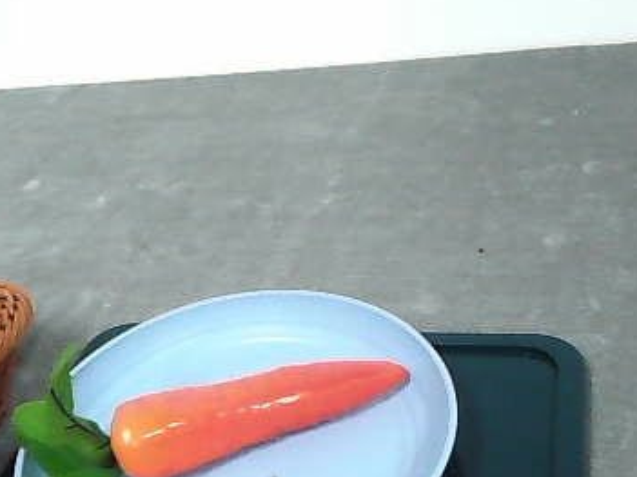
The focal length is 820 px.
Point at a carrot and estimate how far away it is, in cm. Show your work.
Position in the image: (171, 432)
Edges: (113, 453), (359, 361)
Size in pixels = √((359 − 113)² + (453 − 361)²) = 263 px
Physical size ≈ 12.1 cm
Distance = focal length × physical size / size in pixels = 820 × 12.1 / 263 = 37.7 cm
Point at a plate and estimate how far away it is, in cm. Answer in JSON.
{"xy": [356, 474], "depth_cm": 35.9}
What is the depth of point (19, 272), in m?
0.572
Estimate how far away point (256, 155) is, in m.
0.637
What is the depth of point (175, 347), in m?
0.434
